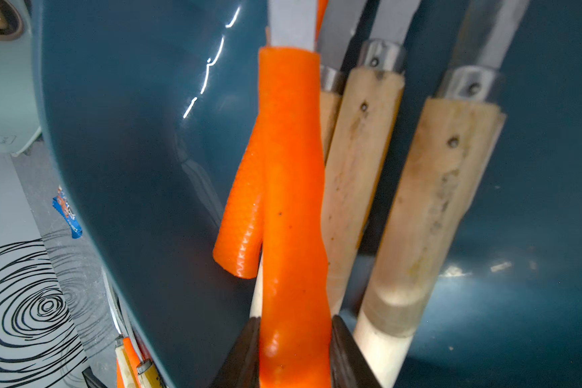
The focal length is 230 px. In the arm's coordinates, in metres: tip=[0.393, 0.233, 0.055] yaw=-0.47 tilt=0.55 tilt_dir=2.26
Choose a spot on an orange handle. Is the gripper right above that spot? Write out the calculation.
Orange handle: at (295, 319)
Spot straight below the gripper: (296, 328)
Offset right in the image ≈ 0.006 m
Offset up in the image ≈ 0.015 m
Image right, in the arm's axes = (cos(yaw), sin(yaw)) = (cos(-0.47), sin(-0.47)) = (0.892, -0.453)
Image up, in the arm's axes = (-sin(yaw), cos(yaw)) = (0.453, 0.892)
Move = offset right · image right + offset up · image up = 0.006 · (0.892, -0.453) + 0.015 · (0.453, 0.892) = (0.012, 0.011) m
New position = tip + move = (0.393, 0.233) + (0.012, 0.011) = (0.405, 0.244) m
Distance to move = √(0.012² + 0.011²) = 0.016 m
Lined up (within 0.02 m)? 0.016 < 0.02, so yes
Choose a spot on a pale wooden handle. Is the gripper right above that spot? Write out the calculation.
Pale wooden handle: at (328, 99)
Spot straight below the gripper: (296, 328)
Offset right in the image ≈ 0.004 m
Offset up in the image ≈ 0.086 m
Image right, in the arm's axes = (cos(yaw), sin(yaw)) = (cos(-0.47), sin(-0.47)) = (0.892, -0.453)
Image up, in the arm's axes = (-sin(yaw), cos(yaw)) = (0.453, 0.892)
Move = offset right · image right + offset up · image up = 0.004 · (0.892, -0.453) + 0.086 · (0.453, 0.892) = (0.043, 0.075) m
New position = tip + move = (0.393, 0.233) + (0.043, 0.075) = (0.436, 0.308) m
Distance to move = √(0.043² + 0.075²) = 0.086 m
Lined up (within 0.02 m)? 0.086 ≥ 0.02, so no
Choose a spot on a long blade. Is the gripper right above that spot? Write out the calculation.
Long blade: at (493, 17)
Spot straight below the gripper: (296, 328)
Offset right in the image ≈ 0.051 m
Offset up in the image ≈ 0.103 m
Image right, in the arm's axes = (cos(yaw), sin(yaw)) = (cos(-0.47), sin(-0.47)) = (0.892, -0.453)
Image up, in the arm's axes = (-sin(yaw), cos(yaw)) = (0.453, 0.892)
Move = offset right · image right + offset up · image up = 0.051 · (0.892, -0.453) + 0.103 · (0.453, 0.892) = (0.092, 0.069) m
New position = tip + move = (0.393, 0.233) + (0.092, 0.069) = (0.485, 0.302) m
Distance to move = √(0.092² + 0.069²) = 0.115 m
Lined up (within 0.02 m)? 0.115 ≥ 0.02, so no
